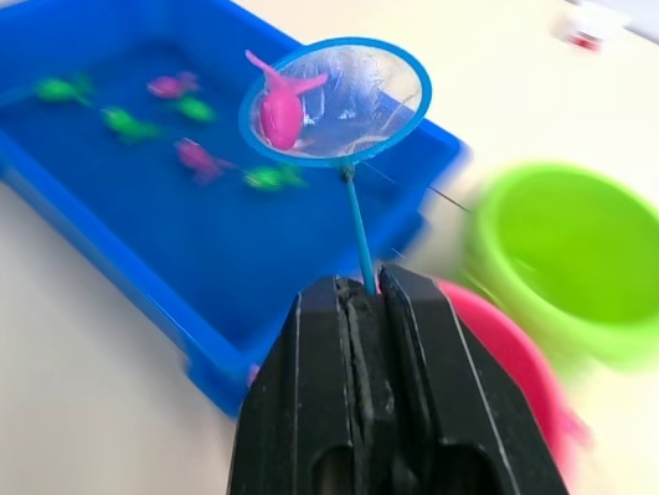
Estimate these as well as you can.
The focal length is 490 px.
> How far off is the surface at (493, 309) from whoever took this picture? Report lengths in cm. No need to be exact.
22cm
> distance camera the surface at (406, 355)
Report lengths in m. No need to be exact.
0.07m
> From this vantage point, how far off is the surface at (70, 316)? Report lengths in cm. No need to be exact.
29cm
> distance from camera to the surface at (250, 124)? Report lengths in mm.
194mm
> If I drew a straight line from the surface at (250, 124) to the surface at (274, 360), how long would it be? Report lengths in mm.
144mm
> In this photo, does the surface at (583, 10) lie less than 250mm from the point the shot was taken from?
no
